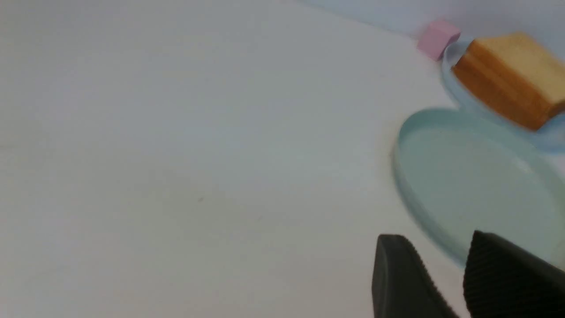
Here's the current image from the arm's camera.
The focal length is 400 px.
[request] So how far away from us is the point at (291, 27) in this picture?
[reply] 468 mm
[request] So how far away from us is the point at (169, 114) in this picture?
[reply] 311 mm
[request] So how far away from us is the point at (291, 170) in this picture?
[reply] 305 mm
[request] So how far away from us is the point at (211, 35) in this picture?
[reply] 409 mm
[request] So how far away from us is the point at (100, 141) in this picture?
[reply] 274 mm
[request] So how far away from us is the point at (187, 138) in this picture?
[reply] 298 mm
